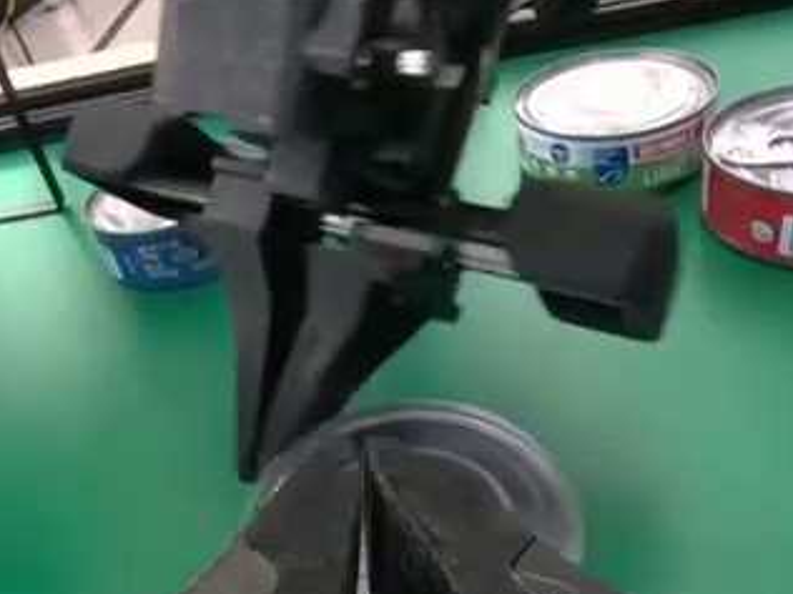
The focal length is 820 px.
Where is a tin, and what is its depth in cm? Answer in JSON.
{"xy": [159, 259], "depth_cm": 36.8}
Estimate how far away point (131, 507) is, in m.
0.280
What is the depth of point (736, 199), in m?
0.294
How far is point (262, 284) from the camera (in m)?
0.230
